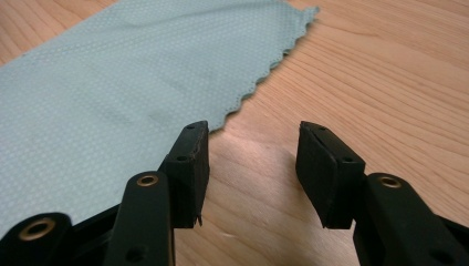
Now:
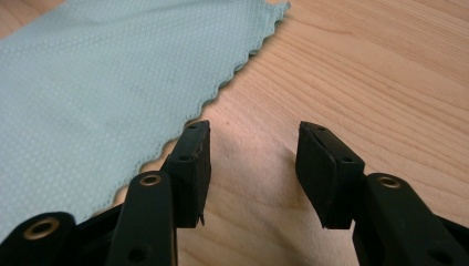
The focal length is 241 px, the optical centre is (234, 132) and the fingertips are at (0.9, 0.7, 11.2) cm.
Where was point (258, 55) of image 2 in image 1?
[290, 55]
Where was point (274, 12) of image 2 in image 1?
[304, 16]
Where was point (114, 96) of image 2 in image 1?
[155, 91]
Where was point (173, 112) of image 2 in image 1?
[213, 105]
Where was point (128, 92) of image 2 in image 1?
[168, 87]
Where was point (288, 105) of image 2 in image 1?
[323, 100]
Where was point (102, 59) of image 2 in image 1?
[141, 58]
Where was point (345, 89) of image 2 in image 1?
[377, 85]
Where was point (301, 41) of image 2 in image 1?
[330, 43]
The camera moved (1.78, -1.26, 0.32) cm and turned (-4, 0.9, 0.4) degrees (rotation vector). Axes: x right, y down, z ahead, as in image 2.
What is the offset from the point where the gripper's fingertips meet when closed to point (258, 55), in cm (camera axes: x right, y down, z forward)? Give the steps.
Match in image 1: (290, 55)
Lens distortion: small
With the camera's turn undone = (290, 55) rotated by (4, -0.9, -0.4) degrees = (287, 36)
Disparity in x = 287 - 258 = 29 px
Pixels from centre = 287 - 234 = 53 px
Depth = (focal length · move right - pixels from centre · move ahead) / disparity = (241 · 1.78 - 53 · 0.32) / 29 = (428.98 - 16.96) / 29 = 412.02 / 29 = 14.2 cm
Right of the camera = (x - centre x) · depth / focal length = (258 - 234) · 14.2 / 241 = 1.4 cm
Down from the camera = (y - centre y) · depth / focal length = (55 - 132) · 14.2 / 241 = -4.5 cm
From the fingertips = (right, down, depth) - fingertips = (1.4, -4.5, 14.2) - (0.9, 0.7, 11.2) = (0.5, -5.2, 3.0) cm
Between the fingers? no
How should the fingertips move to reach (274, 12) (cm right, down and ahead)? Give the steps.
Match in image 1: (304, 16)
Lens distortion: small
With the camera's turn undone = (304, 16) rotated by (4, -0.9, -0.4) degrees = (302, -5)
Disparity in x = 302 - 274 = 28 px
Pixels from centre = 302 - 234 = 68 px
Depth = (focal length · move right - pixels from centre · move ahead) / disparity = (241 · 1.78 - 68 · 0.32) / 28 = (428.98 - 21.76) / 28 = 407.22 / 28 = 14.5 cm
Right of the camera = (x - centre x) · depth / focal length = (274 - 234) · 14.5 / 241 = 2.4 cm
Down from the camera = (y - centre y) · depth / focal length = (12 - 132) · 14.5 / 241 = -7.2 cm
From the fingertips = (right, down, depth) - fingertips = (2.4, -7.2, 14.5) - (0.9, 0.7, 11.2) = (1.5, -7.9, 3.3) cm
Between the fingers? no
